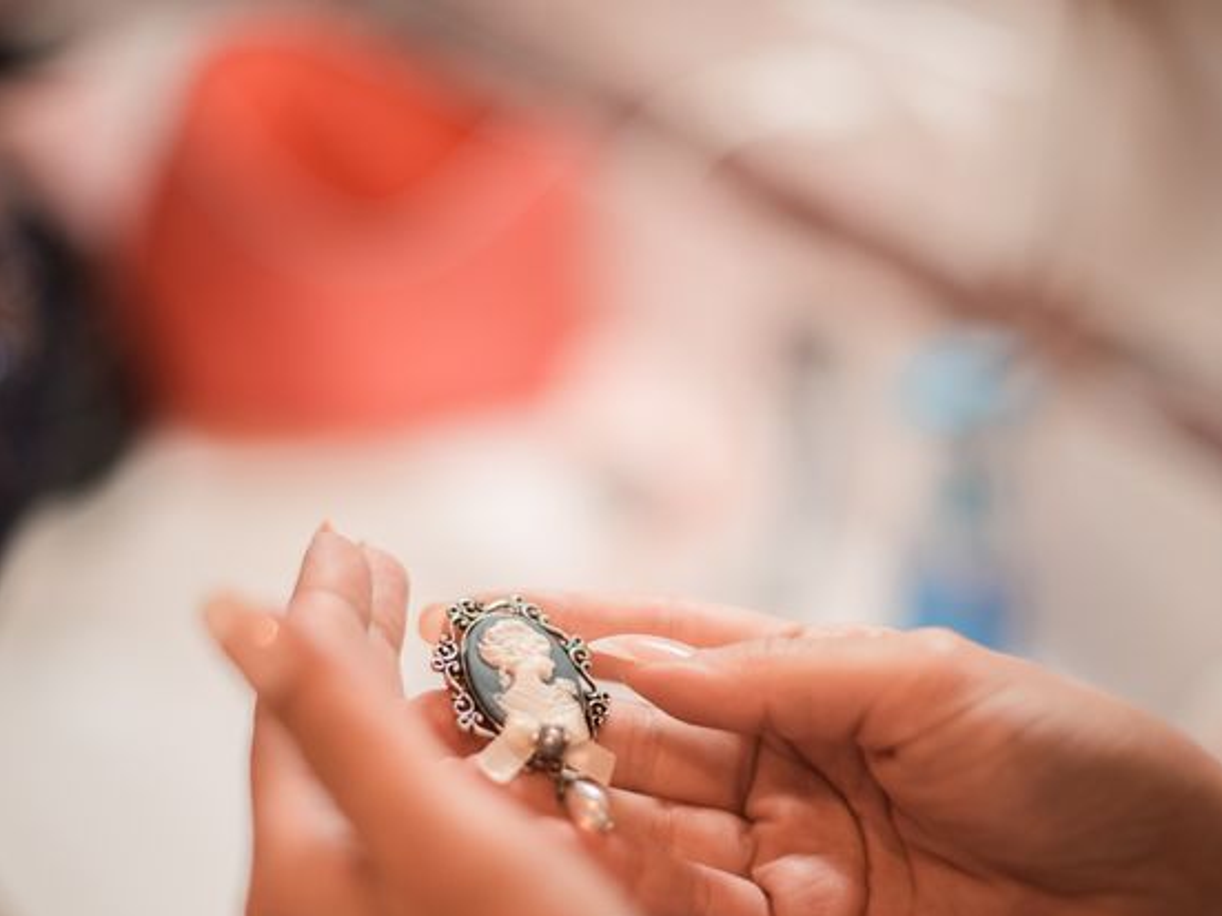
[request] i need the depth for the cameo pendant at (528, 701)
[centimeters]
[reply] 37.7
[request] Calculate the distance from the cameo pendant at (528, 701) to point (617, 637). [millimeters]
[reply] 23
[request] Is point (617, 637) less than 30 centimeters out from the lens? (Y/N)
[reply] N
